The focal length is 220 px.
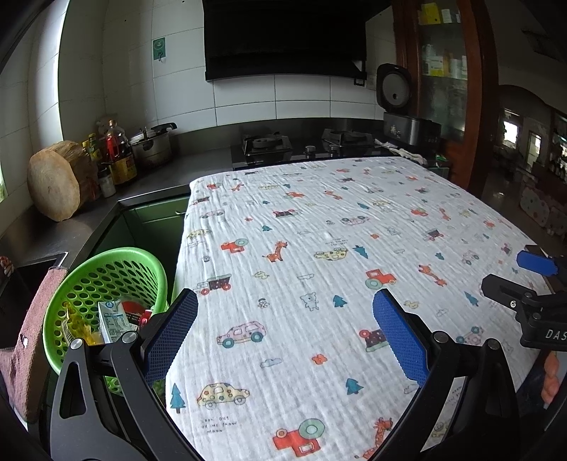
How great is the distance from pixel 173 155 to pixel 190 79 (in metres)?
0.429

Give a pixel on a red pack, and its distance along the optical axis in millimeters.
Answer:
(132, 308), 336 millimeters

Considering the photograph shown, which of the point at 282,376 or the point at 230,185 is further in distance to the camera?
the point at 230,185

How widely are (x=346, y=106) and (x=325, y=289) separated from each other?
4.111 feet

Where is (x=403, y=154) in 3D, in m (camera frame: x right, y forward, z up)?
(0.544, 0.865, 0.343)

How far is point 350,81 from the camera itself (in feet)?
3.490

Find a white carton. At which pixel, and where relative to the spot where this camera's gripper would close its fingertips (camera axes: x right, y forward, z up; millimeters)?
[113, 319], offset (-239, 84, -91)

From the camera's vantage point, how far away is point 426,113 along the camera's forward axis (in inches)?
41.53

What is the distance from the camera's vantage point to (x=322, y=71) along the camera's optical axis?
95.5cm

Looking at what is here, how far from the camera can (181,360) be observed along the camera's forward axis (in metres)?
0.183

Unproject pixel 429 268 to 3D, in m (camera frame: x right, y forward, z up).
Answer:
(0.219, 0.277, -0.060)

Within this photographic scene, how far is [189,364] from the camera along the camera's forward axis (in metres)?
0.180

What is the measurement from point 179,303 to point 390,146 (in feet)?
3.866

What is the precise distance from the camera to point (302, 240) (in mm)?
353

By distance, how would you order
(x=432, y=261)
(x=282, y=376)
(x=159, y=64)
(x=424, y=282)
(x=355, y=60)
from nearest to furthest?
(x=282, y=376), (x=424, y=282), (x=432, y=261), (x=159, y=64), (x=355, y=60)

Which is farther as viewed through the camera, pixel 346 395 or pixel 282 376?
pixel 282 376

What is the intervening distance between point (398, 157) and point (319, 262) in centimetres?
70.9

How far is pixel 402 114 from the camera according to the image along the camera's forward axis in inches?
41.24

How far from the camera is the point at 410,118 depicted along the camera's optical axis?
83.8 cm
